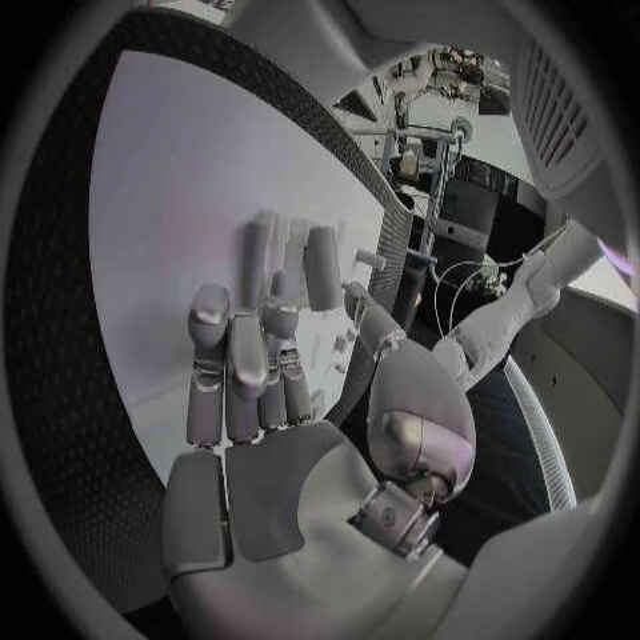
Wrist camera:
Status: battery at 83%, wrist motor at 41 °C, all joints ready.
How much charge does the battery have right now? 83%
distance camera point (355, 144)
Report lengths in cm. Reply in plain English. 18.6 cm.
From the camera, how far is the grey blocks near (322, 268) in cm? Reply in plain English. Close to 15.0 cm.
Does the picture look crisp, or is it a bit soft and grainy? A bit soft and grainy
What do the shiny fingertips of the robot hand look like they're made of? Metal or metallic-coated plastic
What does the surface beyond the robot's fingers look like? Smooth and pale, with a dark textured border
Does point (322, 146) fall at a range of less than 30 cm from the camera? yes
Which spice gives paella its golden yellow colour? Saffron
